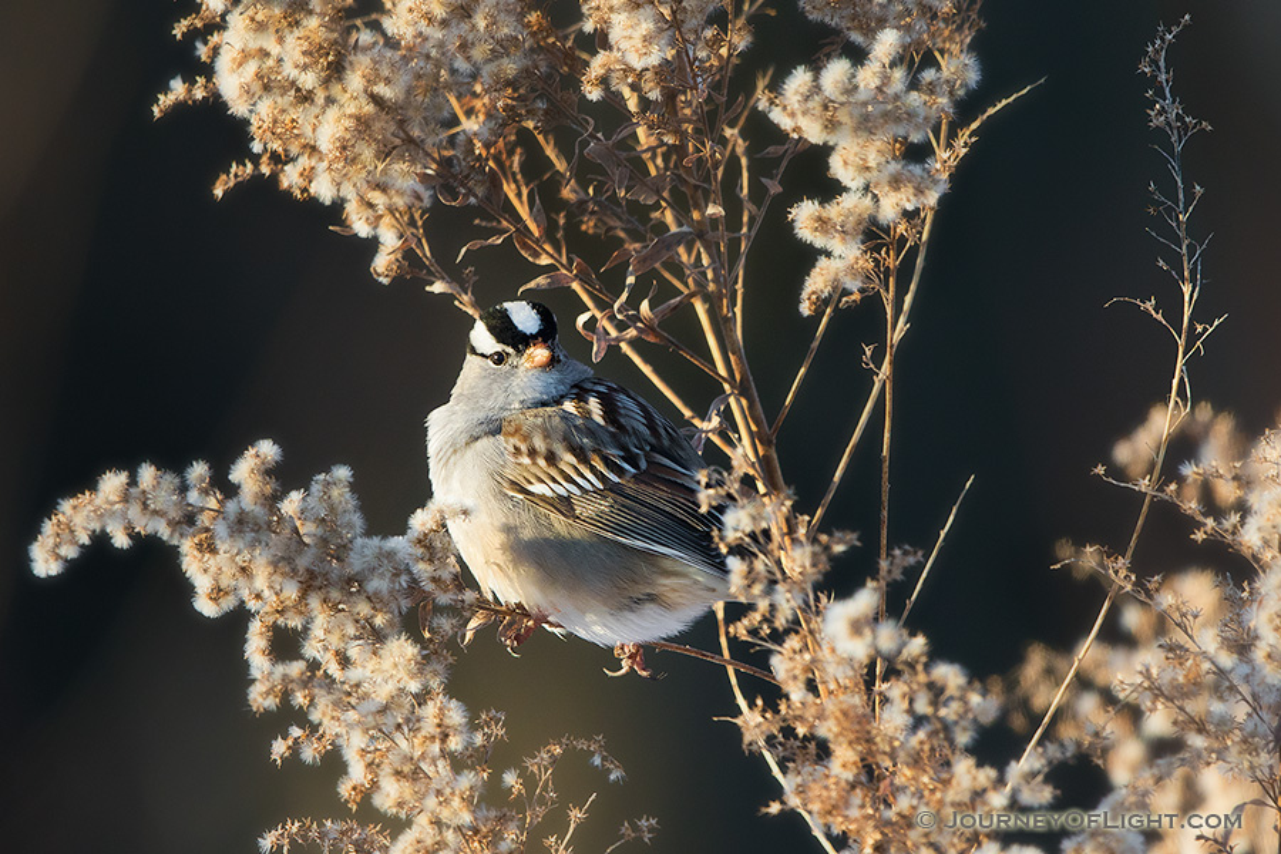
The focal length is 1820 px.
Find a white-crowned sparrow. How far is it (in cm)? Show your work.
Position in the image: (570, 488)
Opposite edges: (467, 349), (678, 631)
Apparent size = √((678 − 467)² + (631 − 349)²) = 352 px
Physical size ≈ 10.8 cm
Depth = focal length × physical size / apparent size = 1820 × 10.8 / 352 = 55.8 cm
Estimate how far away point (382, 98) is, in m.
0.427
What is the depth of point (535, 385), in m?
0.573
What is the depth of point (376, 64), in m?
0.427
